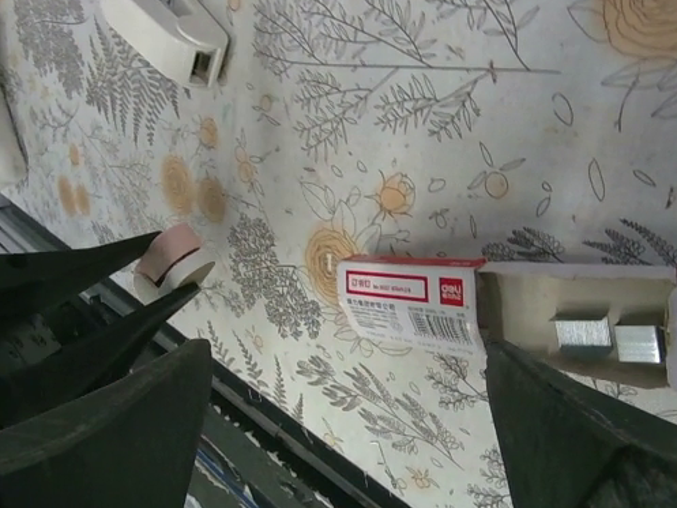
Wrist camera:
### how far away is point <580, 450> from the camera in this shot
0.083 meters

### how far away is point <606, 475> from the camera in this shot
0.074 meters

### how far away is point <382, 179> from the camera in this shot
0.227 meters

